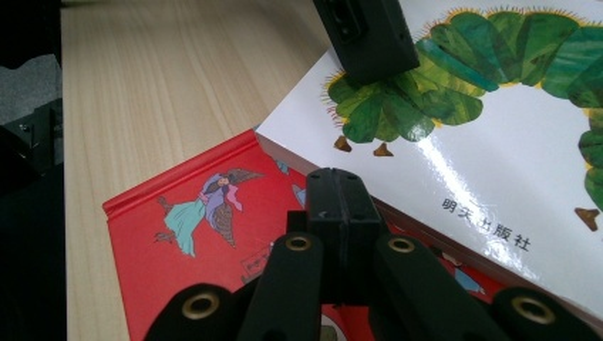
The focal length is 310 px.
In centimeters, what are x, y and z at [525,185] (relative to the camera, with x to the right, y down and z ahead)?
(7.0, 0.5, 9.5)

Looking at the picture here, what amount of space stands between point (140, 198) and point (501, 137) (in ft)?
0.457

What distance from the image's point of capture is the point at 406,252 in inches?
2.46

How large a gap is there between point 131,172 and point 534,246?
16.0cm

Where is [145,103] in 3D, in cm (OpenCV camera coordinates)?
(-8.6, -3.7, 17.1)

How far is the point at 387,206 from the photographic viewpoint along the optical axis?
0.326 ft

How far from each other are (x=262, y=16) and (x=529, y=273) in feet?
0.630

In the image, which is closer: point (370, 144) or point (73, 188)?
point (370, 144)

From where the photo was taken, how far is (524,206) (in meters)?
0.092

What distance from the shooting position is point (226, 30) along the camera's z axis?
195mm

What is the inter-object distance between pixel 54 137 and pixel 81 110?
4.127ft

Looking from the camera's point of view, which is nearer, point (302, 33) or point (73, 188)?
point (73, 188)

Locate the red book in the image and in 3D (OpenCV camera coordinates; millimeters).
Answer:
[192,235], at (-41, 25, 117)

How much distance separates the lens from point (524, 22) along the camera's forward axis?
13.0 cm

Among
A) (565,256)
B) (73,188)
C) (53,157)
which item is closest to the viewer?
(565,256)

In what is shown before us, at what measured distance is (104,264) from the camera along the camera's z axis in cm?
12.5

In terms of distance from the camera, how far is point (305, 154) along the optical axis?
0.110 metres

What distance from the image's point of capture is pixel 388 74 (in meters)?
0.106
